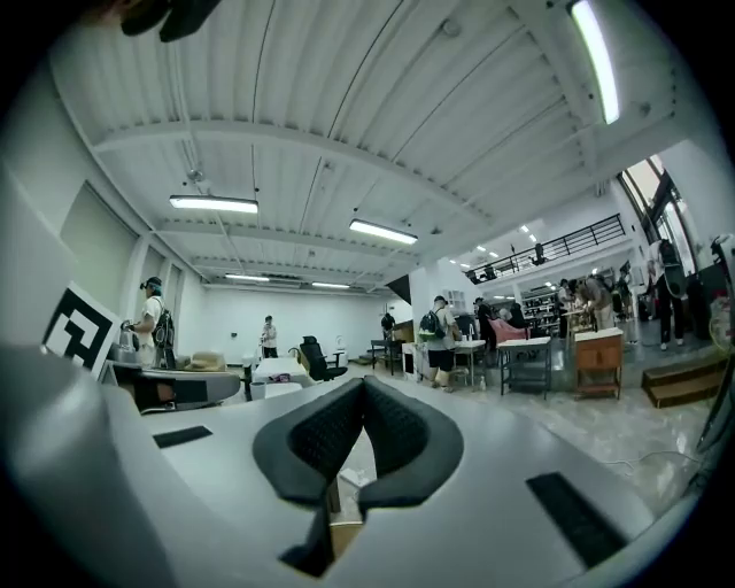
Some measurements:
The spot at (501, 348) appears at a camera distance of 203 cm.
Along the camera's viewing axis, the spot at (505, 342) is 210 cm out.
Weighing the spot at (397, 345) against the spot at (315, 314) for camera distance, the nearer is the spot at (397, 345).
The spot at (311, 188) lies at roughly 191 cm from the camera.
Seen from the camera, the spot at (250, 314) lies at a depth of 453 cm.
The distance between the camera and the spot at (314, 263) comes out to 419 cm.
